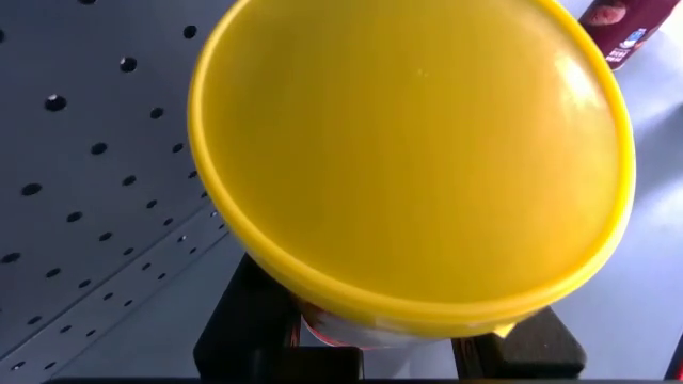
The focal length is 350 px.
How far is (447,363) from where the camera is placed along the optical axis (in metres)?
0.227

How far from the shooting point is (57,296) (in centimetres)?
18.3

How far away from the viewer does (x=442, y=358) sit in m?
0.229

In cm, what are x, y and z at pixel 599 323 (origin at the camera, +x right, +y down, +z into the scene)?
(18.2, 8.9, 24.5)

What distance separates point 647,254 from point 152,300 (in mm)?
375

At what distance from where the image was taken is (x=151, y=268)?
0.225 metres

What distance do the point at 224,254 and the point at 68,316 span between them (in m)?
0.096

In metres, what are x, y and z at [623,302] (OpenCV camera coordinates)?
(0.206, 0.077, 0.254)

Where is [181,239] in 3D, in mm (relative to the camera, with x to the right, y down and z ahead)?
(-106, 28, 231)

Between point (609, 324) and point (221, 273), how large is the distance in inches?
10.96

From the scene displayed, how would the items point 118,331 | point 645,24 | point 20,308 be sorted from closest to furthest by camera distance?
1. point 20,308
2. point 118,331
3. point 645,24

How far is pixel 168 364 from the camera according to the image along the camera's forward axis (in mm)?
223

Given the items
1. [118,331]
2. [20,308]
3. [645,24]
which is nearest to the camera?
[20,308]

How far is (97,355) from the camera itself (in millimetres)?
226

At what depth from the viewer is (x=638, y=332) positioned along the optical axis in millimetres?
244

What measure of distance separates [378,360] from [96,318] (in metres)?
0.179

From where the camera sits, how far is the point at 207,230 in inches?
9.64

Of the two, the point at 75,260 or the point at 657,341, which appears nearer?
the point at 75,260

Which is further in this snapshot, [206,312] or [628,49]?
[628,49]

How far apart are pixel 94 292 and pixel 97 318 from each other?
2.7 centimetres

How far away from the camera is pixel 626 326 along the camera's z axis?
245 millimetres

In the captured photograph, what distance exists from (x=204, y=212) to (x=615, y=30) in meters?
0.399

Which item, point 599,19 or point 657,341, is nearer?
point 657,341
